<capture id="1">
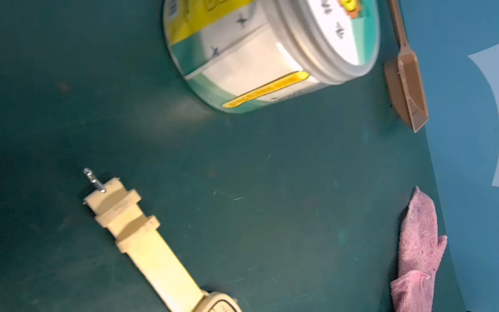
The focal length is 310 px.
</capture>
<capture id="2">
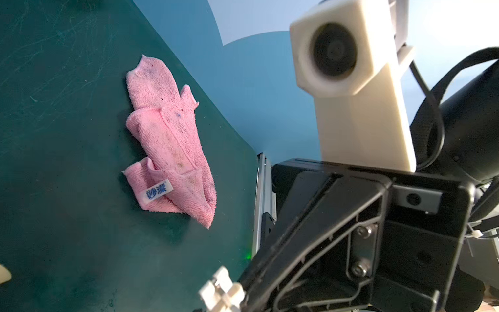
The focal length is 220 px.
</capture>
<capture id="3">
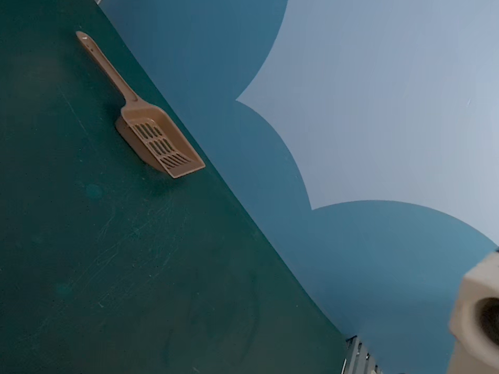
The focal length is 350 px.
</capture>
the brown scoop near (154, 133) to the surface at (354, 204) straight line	0.318 m
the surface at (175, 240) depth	0.455 m
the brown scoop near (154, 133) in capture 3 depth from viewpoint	0.533 m
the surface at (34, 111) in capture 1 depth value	0.134 m
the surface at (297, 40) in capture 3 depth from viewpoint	0.580 m
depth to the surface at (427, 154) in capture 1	0.474 m
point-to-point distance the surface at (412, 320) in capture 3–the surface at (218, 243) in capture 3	0.385 m
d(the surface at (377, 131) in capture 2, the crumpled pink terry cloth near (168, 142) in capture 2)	0.240 m
